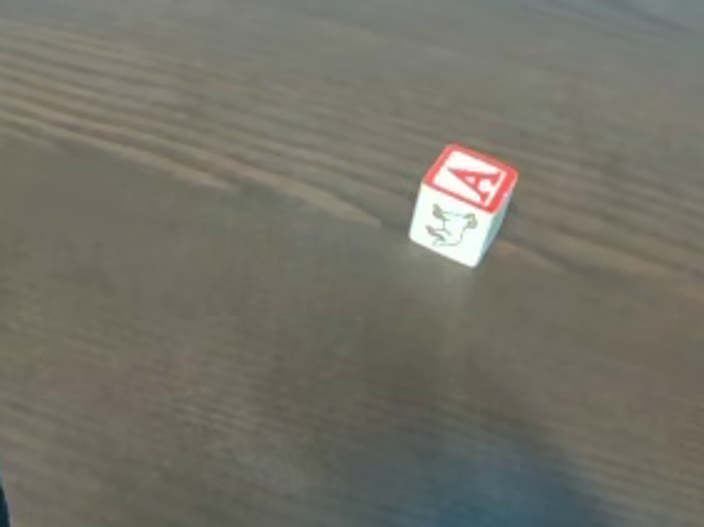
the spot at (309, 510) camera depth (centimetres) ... 24.9
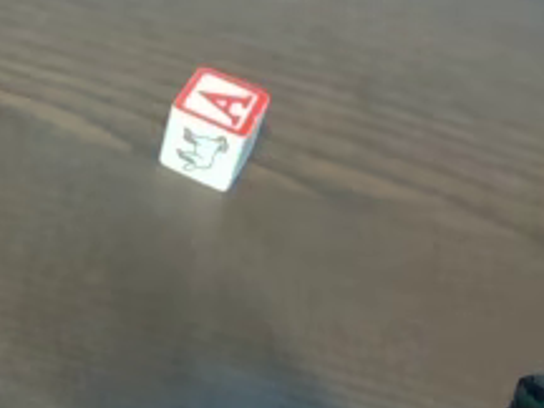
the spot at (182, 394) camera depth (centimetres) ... 26.3
